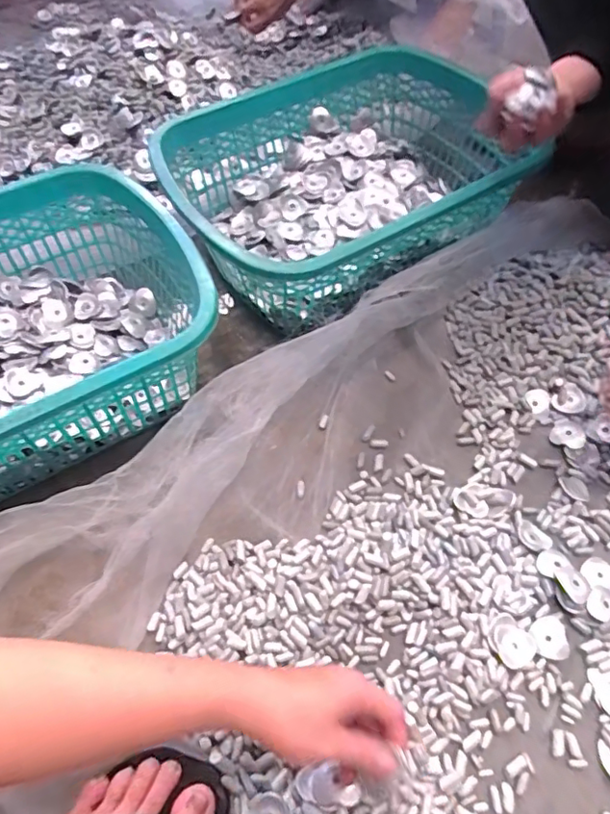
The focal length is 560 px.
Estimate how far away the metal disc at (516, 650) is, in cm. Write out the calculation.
Edge pixels: (513, 625), (513, 670)
Real size ≈ 4.0 cm
Size in the image = 670 − 625 = 45 px
Depth = focal length × real size ÷ size in the image = 560 × 4.0 ÷ 45 = 49.8 cm
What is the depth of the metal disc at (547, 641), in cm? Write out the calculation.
Edge pixels: (543, 616), (560, 661)
Real size ≈ 4.4 cm
Size in the image = √((560 − 543)² + (661 − 616)²) = 48 px
Depth = focal length × real size ÷ size in the image = 560 × 4.4 ÷ 48 = 51.3 cm
